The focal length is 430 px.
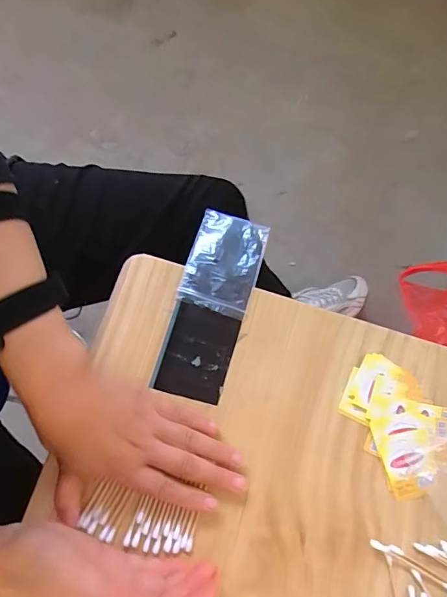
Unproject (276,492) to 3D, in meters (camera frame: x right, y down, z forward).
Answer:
(0.042, 0.155, 0.345)

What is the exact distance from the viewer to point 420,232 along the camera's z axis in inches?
45.30

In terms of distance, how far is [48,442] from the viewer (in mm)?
304

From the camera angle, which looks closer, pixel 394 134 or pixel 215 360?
pixel 215 360

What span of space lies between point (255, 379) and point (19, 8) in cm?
129.8

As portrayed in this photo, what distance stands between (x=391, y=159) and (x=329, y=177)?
0.734 feet

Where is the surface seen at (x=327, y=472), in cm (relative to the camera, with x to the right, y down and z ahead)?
(8.5, 14.2, 35.4)

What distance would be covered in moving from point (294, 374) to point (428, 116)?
3.804ft

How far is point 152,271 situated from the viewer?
393mm

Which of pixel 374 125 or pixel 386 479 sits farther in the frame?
pixel 374 125

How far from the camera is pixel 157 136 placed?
103.9 centimetres

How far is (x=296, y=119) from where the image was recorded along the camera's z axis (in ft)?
4.099

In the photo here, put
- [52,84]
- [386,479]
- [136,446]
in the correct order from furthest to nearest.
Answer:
[52,84] > [386,479] > [136,446]

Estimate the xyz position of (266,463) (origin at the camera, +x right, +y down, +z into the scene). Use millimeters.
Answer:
(35, 135, 352)

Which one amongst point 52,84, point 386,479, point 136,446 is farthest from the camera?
point 52,84

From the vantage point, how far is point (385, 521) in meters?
0.344

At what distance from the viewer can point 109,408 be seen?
31.6cm

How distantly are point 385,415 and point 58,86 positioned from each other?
1159 millimetres

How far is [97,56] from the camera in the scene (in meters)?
1.177

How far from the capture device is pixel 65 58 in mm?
1149

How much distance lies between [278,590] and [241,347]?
187 mm

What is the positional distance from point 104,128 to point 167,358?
33.03 inches
